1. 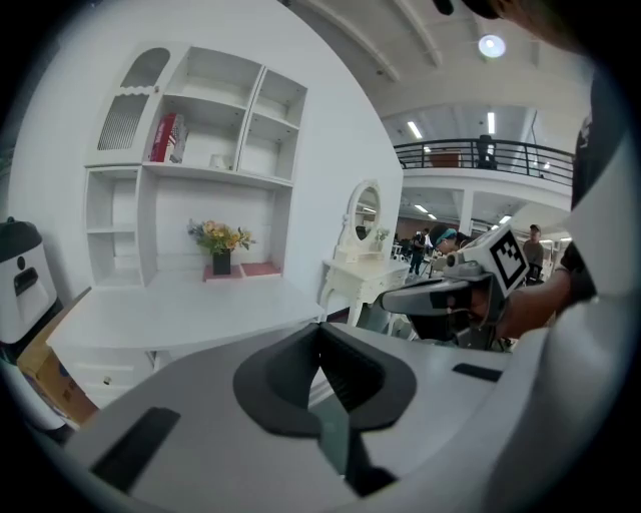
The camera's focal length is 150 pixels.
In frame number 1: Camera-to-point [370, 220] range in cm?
172.5 centimeters.

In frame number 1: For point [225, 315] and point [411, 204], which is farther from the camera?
Point [411, 204].

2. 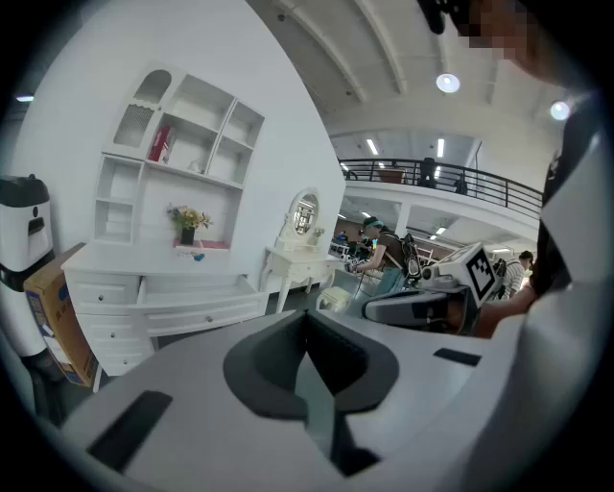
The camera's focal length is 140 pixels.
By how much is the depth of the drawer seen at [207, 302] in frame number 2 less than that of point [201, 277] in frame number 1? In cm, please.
17.4 centimeters.

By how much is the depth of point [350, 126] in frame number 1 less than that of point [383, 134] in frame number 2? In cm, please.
233.4 centimeters.

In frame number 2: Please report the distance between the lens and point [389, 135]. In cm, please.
344.6 centimeters.

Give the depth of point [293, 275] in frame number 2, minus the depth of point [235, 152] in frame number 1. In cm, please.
88.5 centimeters.

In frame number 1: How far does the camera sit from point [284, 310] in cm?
55.0 centimeters.

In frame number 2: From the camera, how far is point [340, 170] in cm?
235.7 centimeters.

